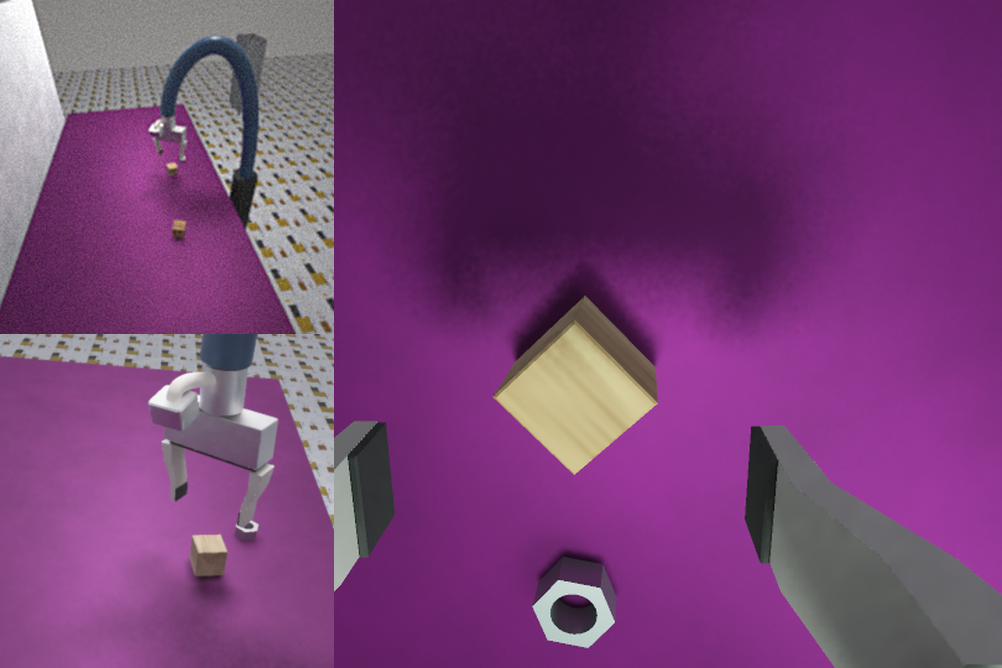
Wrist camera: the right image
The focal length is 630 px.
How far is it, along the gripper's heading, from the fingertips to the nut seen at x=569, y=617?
7.3 cm.

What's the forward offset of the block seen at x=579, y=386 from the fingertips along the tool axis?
4.5 cm.

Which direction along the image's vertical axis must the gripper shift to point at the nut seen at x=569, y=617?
Down.

